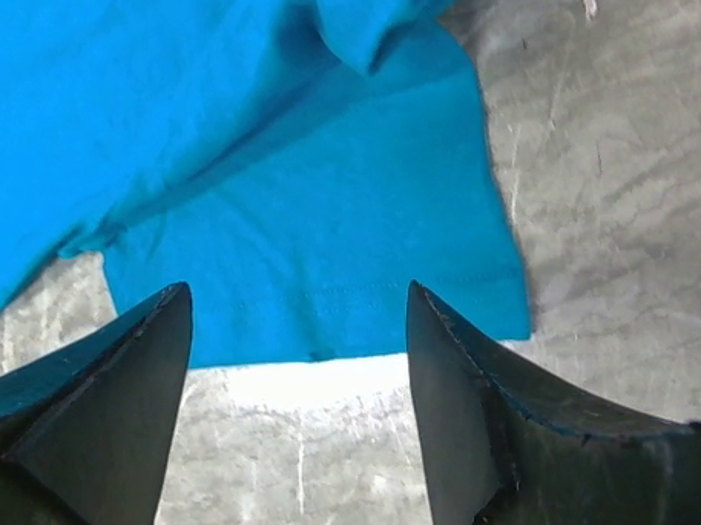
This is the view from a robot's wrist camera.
Query: Guess how far the spot at (197,510) is from the lens. Round it.
Result: 28 centimetres
Query: How distant is the spot at (629,19) from the spot at (342,49)? Round it.
Result: 9 centimetres
Query: Given 30 centimetres, is the spot at (342,49) nearer the camera than that?
Result: yes
